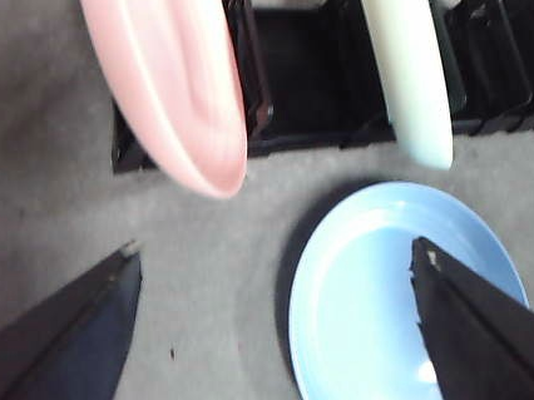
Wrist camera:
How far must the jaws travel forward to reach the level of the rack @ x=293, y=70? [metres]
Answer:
About 0.320m, forward only.
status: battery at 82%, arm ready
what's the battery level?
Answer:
the battery is at 82%.
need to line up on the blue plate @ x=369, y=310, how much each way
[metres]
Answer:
Approximately 0.063m to the right and 0.193m down.
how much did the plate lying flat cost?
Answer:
can't tell from the photo
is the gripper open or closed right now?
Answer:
it's open
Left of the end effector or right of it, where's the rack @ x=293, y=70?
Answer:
Right, judging by the image.
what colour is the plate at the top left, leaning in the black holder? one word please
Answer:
pink
